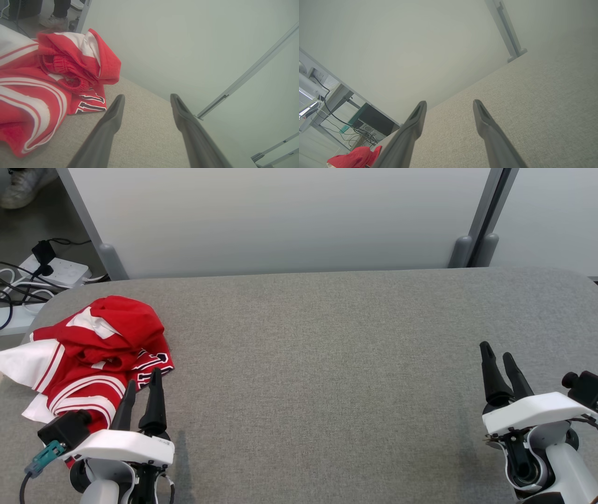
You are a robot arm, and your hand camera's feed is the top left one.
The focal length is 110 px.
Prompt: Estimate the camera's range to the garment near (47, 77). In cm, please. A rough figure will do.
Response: 18 centimeters

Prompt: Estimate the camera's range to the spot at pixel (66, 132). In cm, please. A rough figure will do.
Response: 18 centimeters

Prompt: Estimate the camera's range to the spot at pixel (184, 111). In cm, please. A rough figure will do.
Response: 8 centimeters

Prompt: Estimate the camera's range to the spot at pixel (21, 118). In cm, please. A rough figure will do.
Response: 12 centimeters

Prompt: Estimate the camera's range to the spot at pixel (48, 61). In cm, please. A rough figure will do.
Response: 18 centimeters

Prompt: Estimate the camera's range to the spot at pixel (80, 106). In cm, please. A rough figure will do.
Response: 21 centimeters

